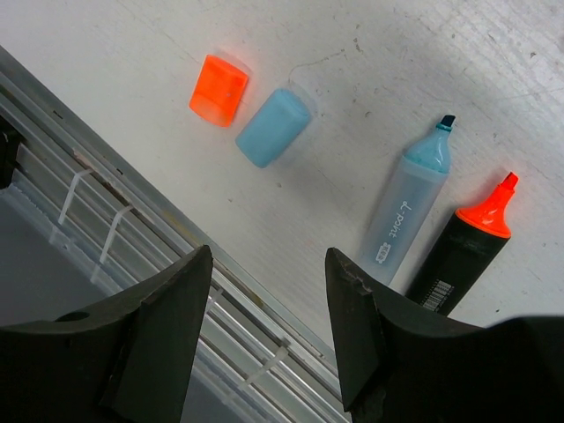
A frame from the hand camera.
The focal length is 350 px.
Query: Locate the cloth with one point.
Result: I can't see the cloth here.
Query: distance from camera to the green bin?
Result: This image doesn't seem to have a green bin in it.
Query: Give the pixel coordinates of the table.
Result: 397,52
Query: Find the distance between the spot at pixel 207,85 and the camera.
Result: ~19.0 cm
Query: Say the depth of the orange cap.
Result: ~19.0 cm
